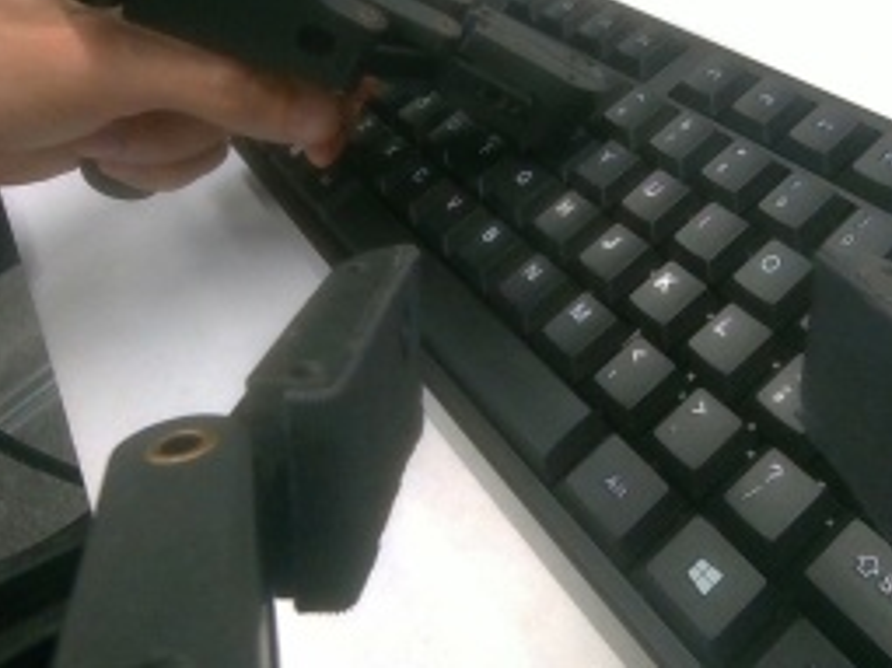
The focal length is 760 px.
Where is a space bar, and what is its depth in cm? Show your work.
Location: (533, 407)
Opposite edges: (467, 394), (519, 342)
Size in the image = √((519 − 467)² + (394 − 342)²) = 74 px
Actual size ≈ 1.7 cm
Depth = focal length × actual size ÷ size in the image = 760 × 1.7 ÷ 74 = 17.5 cm
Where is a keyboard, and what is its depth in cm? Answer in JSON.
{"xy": [624, 243], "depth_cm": 18.5}
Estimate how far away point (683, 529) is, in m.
0.141
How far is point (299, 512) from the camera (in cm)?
6.6
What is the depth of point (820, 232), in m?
0.173
